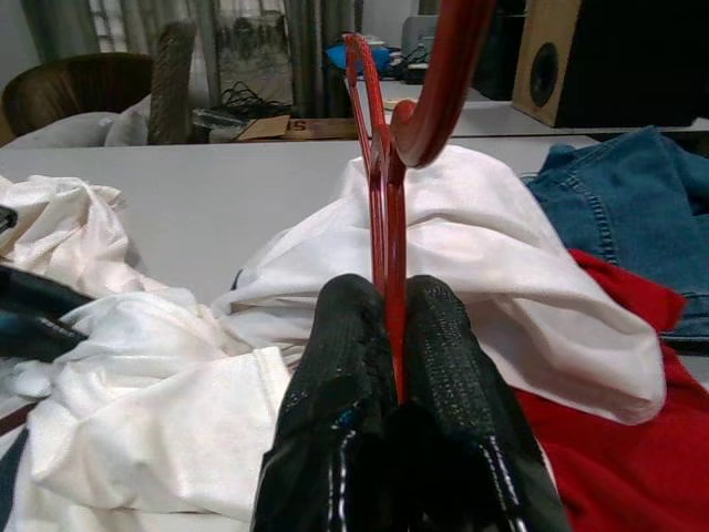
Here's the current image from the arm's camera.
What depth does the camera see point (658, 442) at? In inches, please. Around 7.6 in.
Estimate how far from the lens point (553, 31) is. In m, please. Around 0.876 m.
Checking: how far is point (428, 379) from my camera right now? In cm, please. Around 6.4 cm.
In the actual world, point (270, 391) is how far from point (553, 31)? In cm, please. Around 95.7 cm.
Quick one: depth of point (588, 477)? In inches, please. Around 7.0 in.
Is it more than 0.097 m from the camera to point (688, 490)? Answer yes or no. Yes.
